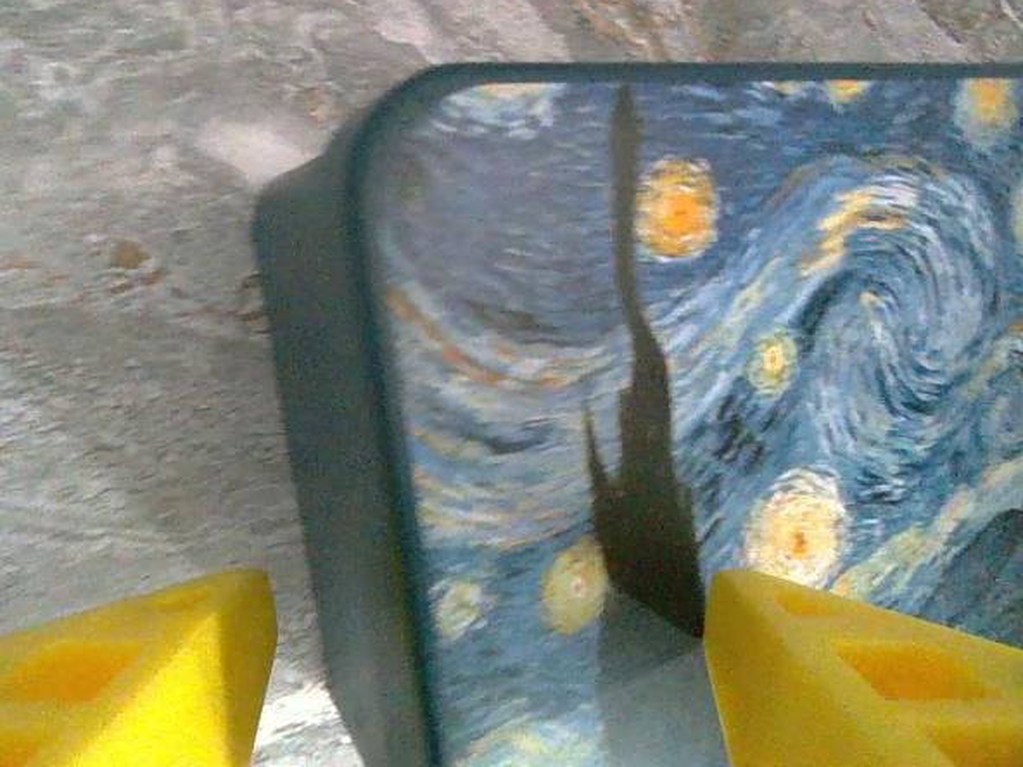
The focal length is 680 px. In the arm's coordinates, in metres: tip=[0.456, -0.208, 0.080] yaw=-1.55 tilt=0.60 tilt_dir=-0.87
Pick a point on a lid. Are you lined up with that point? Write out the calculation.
Lid: at (643, 284)
Spot straight below the gripper: (488, 608)
Gap right in the picture ≈ 0.013 m
Gap up in the picture ≈ 0.045 m
Picture right, in the arm's axes = (cos(yaw), sin(yaw)) = (cos(-1.55), sin(-1.55)) = (0.021, -1.000)
Picture up, in the arm's axes = (-sin(yaw), cos(yaw)) = (1.000, 0.021)
Move = gap right * picture right + gap up * picture up = 0.013 * (0.021, -1.000) + 0.045 * (1.000, 0.021) = (0.045, -0.012) m
Target = tip + move = (0.456, -0.208) + (0.045, -0.012) = (0.501, -0.220) m
Distance to move = sqrt(0.045^2 + (-0.012)^2) = 0.047 m
Lined up (within 0.02 m)? 0.047 >= 0.02, so no
